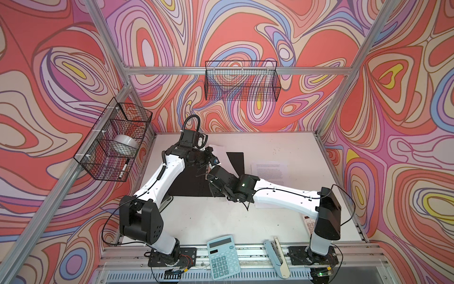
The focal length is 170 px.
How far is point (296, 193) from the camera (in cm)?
48.1
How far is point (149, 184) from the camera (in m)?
0.480
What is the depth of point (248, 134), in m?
1.276
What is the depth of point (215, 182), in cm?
57.2
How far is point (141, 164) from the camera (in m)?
1.119
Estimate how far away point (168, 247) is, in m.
0.614
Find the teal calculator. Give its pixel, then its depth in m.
(223, 255), 0.734 m
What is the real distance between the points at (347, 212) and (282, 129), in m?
0.645
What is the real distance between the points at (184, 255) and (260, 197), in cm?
47.8
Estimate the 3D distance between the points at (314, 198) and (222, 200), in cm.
54.4
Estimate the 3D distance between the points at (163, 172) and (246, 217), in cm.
52.2
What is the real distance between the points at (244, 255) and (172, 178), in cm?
50.0
